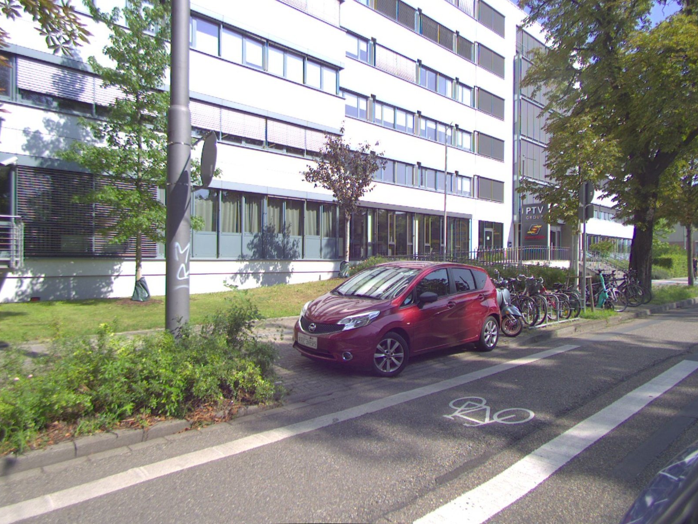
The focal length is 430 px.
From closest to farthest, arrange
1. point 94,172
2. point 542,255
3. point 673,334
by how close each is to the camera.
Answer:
point 673,334 < point 94,172 < point 542,255

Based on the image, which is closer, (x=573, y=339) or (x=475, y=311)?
(x=475, y=311)

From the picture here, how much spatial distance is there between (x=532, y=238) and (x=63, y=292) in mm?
31176

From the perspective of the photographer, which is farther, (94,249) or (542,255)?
(542,255)

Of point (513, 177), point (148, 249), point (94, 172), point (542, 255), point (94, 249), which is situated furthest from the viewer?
point (513, 177)

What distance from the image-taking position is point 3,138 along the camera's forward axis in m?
11.6

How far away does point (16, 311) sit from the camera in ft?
30.9

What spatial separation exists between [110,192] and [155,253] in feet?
15.7

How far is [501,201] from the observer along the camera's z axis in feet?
110

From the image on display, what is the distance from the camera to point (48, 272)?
12487mm

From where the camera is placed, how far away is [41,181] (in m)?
12.5

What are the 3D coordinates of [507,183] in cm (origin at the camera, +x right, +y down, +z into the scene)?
(1216, -581, 3401)

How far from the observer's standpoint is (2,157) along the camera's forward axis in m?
11.6

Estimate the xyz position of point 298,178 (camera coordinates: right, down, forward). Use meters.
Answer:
(-2.17, -3.45, 18.48)

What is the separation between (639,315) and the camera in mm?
12836

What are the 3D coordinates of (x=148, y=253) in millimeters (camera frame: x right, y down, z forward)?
(-6798, -279, 14358)

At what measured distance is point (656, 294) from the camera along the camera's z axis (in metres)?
16.1

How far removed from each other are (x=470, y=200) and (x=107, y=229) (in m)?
24.5

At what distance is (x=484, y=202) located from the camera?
105 ft

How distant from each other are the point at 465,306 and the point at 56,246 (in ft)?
39.9

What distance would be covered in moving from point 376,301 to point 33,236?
11712mm

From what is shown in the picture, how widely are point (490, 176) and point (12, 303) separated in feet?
97.0
